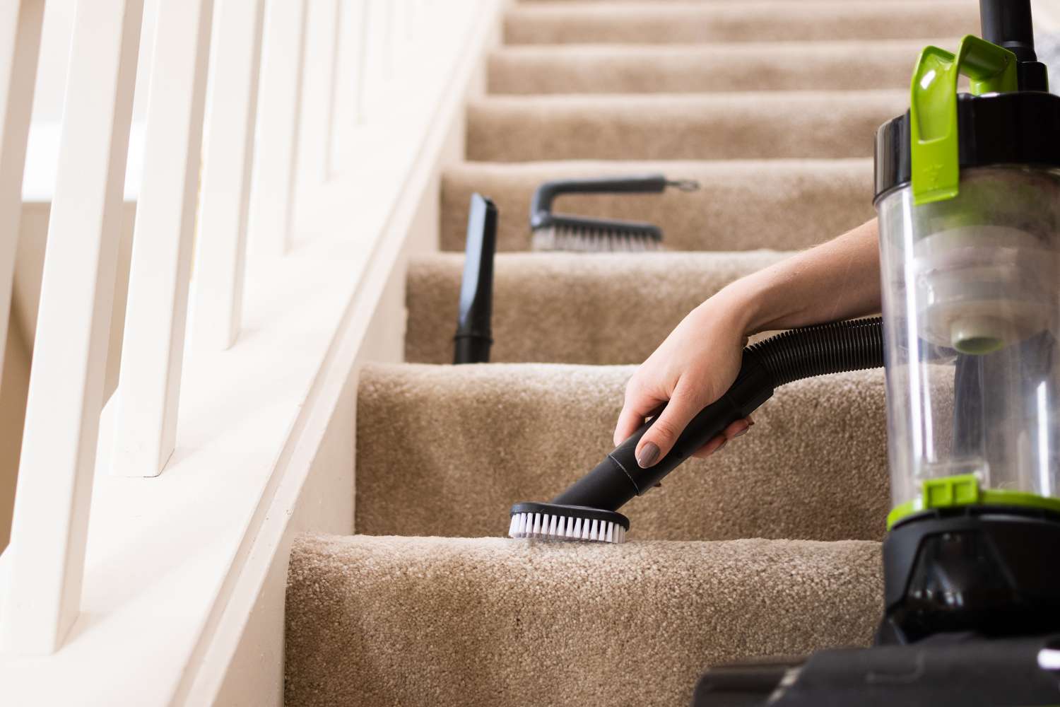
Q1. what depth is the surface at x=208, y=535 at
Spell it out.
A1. four feet

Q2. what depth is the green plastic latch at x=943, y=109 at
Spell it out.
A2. four feet

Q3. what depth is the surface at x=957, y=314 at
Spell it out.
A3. four feet

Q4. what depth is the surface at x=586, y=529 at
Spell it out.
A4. five feet

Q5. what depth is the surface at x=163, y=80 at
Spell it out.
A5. five feet

